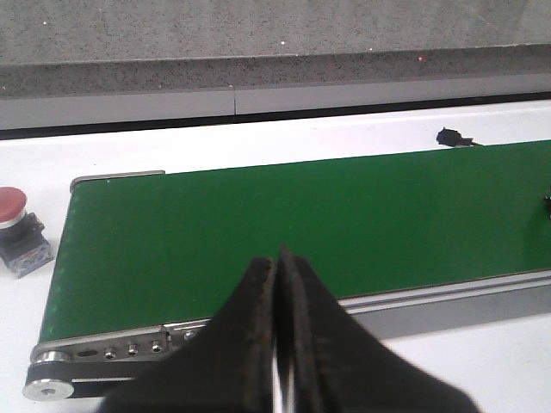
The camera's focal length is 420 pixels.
Between the point at (x=344, y=49) and the point at (x=150, y=378), the one closer to the camera is the point at (x=150, y=378).
The point at (x=164, y=369) lies at roughly 0.06 m from the camera.
The distance from the point at (x=417, y=336) to the point at (x=344, y=49) is 0.34 m.
The camera depth at the point at (x=64, y=174) is 0.48 m.
